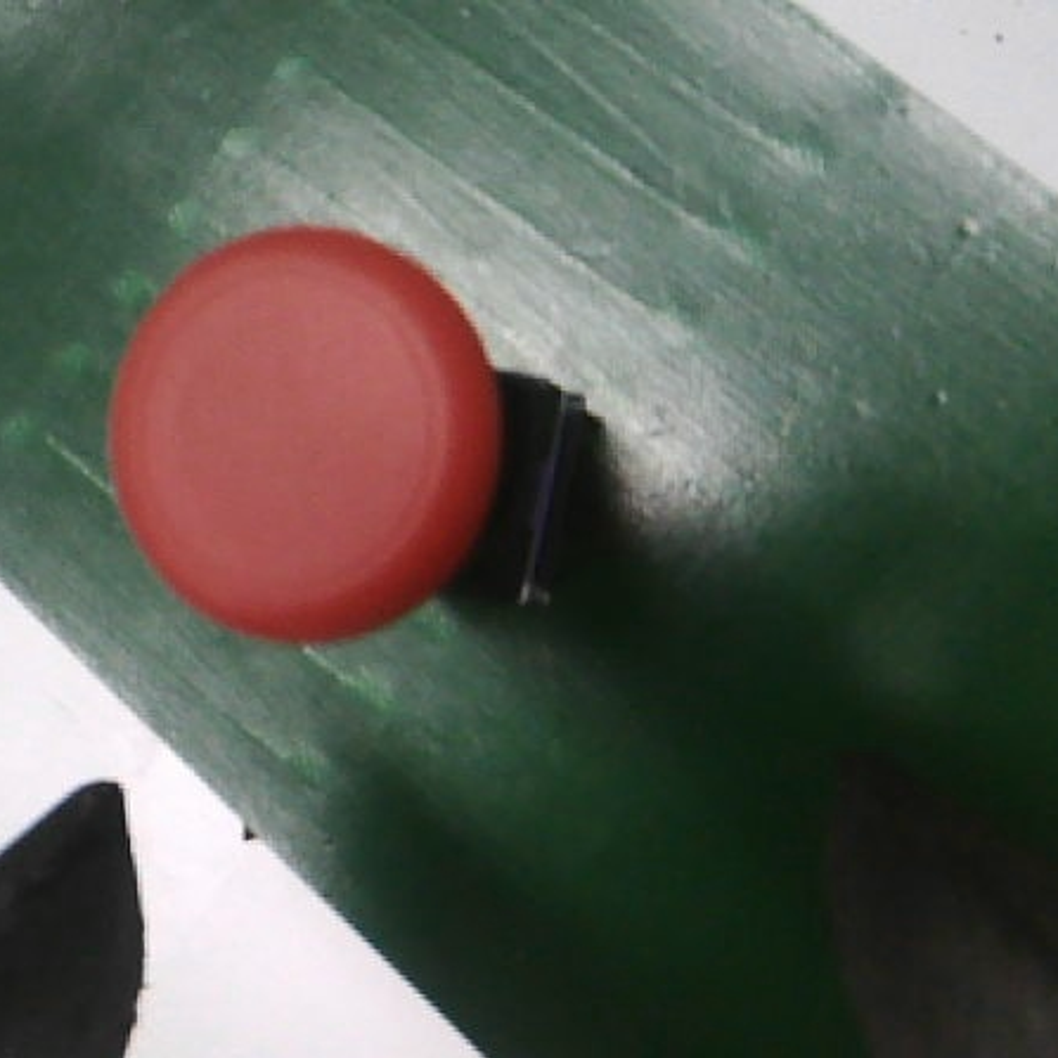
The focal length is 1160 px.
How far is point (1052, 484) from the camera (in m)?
0.161
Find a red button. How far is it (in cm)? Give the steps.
Location: (306, 403)
Opposite edges: (306, 228), (306, 640)
Apparent span = 640 − 228 = 412 px
Actual span ≈ 3.4 cm
Depth = focal length × actual span ÷ apparent span = 1160 × 3.4 ÷ 412 = 9.6 cm
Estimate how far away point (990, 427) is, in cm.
16.4
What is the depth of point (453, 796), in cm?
17.9
